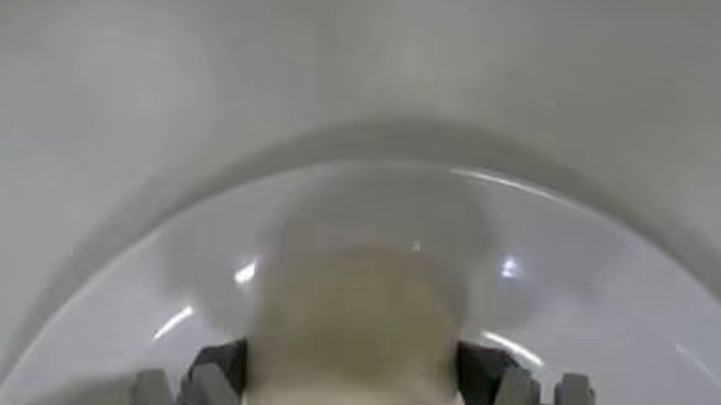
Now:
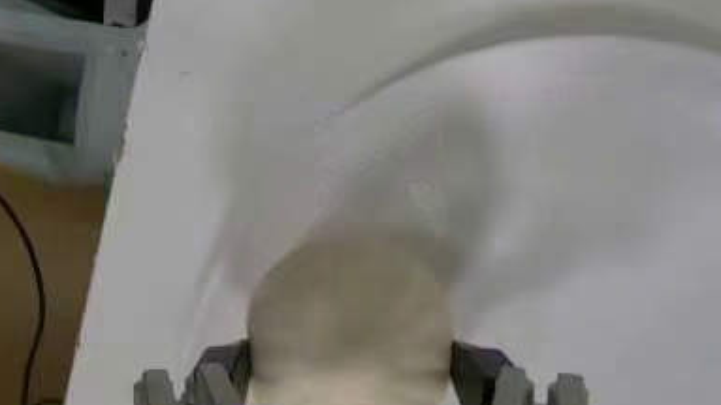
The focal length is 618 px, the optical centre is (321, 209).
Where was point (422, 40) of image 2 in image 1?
[194, 165]
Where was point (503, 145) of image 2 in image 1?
[280, 275]
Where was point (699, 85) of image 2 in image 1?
[465, 195]
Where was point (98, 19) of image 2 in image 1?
out of view
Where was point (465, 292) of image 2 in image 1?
out of view
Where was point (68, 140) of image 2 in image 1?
out of view
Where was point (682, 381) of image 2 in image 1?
out of view
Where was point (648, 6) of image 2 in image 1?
[419, 110]
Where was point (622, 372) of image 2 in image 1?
out of view
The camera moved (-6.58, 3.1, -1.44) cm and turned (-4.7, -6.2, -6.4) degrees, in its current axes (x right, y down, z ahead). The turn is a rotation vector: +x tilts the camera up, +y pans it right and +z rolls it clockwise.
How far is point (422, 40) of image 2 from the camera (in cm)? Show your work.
In image 1: (194, 165)
Lens distortion: small
Corrected for the turn = (194, 165) rotated by (4.7, 6.2, 6.4) degrees = (270, 105)
Shift in x = 270 - 422 = -152 px
Pixels from centre = 270 - 321 = -51 px
Depth = (focal length · move right - pixels from centre · move ahead) / shift = (618 · (-6.58) - (-51) · (-1.44)) / (-152) = (-4066.44 - 73.44) / (-152) = -4139.88 / (-152) = 27.2 cm
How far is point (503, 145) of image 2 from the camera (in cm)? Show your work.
In image 1: (280, 275)
Lens distortion: small
Corrected for the turn = (280, 275) rotated by (4.7, 6.2, 6.4) degrees = (343, 223)
Shift in x = 343 - 503 = -160 px
Pixels from centre = 343 - 321 = 22 px
Depth = (focal length · move right - pixels from centre · move ahead) / shift = (618 · (-6.58) - 22 · (-1.44)) / (-160) = (-4066.44 - (-31.68)) / (-160) = -4034.76 / (-160) = 25.2 cm
